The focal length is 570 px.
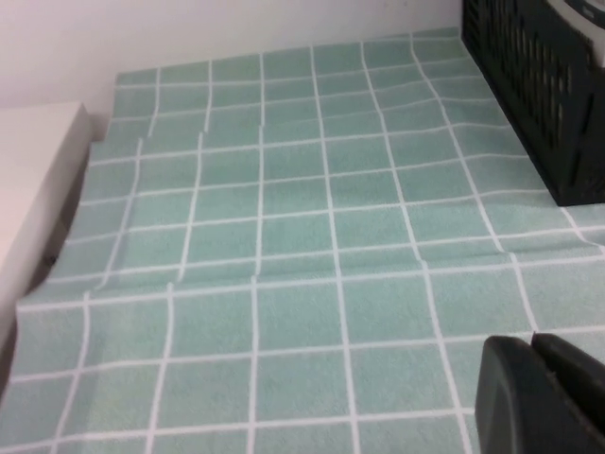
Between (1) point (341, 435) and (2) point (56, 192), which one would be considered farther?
(2) point (56, 192)

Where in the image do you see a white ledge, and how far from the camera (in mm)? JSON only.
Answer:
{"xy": [33, 189], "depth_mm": 490}

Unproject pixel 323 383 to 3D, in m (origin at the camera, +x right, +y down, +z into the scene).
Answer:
(0.011, 0.082, 0.312)

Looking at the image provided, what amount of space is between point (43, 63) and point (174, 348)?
0.424 meters

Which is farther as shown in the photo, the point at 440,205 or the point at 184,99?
the point at 184,99

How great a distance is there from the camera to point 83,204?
465mm

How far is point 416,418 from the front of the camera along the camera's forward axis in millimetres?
291

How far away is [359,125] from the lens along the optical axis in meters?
0.503

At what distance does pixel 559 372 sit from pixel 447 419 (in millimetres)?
207

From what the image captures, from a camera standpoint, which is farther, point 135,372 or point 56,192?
point 56,192

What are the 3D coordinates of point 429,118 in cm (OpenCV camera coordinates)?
(10.9, -9.8, 49.7)

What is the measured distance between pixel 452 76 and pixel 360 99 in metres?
0.093

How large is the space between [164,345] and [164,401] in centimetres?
3.8

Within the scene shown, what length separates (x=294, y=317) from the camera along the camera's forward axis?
0.347m

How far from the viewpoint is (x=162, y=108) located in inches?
22.58

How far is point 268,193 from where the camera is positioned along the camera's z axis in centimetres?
44.6

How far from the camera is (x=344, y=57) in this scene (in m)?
0.603

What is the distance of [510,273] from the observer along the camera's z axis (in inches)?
13.86
